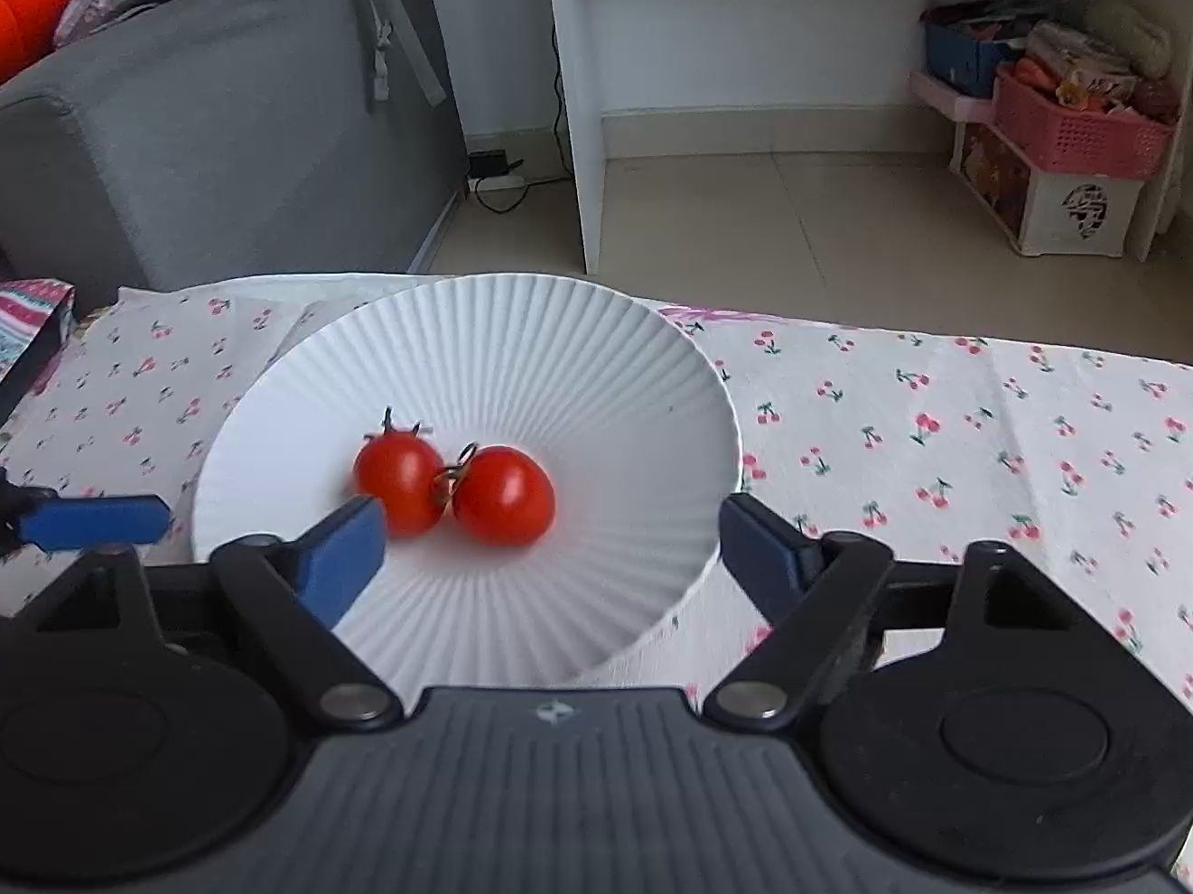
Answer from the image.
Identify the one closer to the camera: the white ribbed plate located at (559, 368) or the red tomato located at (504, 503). the red tomato
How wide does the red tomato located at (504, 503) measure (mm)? 37 millimetres
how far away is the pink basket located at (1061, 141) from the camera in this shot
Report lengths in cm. 72 centimetres
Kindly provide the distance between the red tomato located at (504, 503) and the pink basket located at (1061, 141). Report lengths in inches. 38 inches
